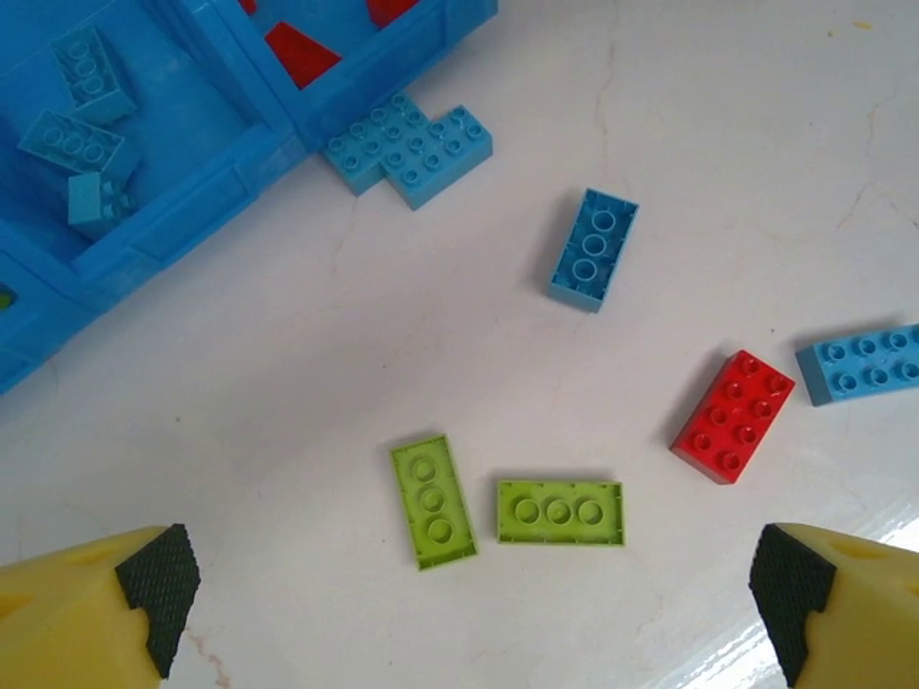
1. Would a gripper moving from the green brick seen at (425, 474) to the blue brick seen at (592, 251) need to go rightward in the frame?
yes
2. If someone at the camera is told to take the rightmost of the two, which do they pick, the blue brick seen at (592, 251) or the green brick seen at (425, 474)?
the blue brick
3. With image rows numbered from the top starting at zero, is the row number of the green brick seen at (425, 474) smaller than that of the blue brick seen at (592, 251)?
no
